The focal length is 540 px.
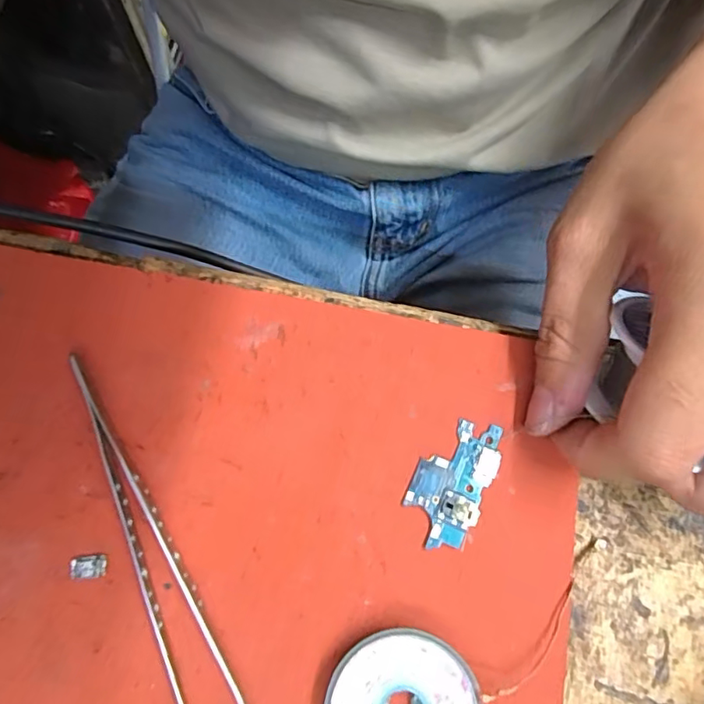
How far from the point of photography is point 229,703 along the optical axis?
6.50 inches

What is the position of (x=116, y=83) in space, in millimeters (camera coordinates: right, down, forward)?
(-301, -343, 691)

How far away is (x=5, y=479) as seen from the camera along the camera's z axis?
0.180 metres

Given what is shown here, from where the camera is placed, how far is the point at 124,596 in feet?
0.565

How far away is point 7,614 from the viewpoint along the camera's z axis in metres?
0.170

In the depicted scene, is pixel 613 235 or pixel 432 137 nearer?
pixel 613 235

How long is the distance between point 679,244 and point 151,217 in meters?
0.350

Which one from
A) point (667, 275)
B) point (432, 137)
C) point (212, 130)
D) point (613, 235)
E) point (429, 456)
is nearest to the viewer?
point (667, 275)

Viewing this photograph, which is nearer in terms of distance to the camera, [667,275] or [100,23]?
[667,275]

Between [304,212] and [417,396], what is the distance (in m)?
0.245

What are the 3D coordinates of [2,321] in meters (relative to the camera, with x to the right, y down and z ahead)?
(-0.127, -0.011, 0.196)

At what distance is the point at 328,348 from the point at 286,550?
0.071m

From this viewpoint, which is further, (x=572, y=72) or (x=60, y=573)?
(x=572, y=72)

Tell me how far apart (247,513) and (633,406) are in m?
0.123

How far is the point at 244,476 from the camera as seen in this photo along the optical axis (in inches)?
7.25

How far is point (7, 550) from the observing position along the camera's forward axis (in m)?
0.175

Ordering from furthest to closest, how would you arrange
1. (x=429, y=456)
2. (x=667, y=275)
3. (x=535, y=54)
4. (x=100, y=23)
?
(x=100, y=23) > (x=535, y=54) > (x=429, y=456) > (x=667, y=275)

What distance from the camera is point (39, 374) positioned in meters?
0.190

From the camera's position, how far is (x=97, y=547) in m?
0.176

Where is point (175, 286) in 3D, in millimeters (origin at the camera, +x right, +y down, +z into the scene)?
(-66, -25, 202)

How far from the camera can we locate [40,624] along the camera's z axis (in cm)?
16.9

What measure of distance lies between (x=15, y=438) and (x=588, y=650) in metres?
0.204
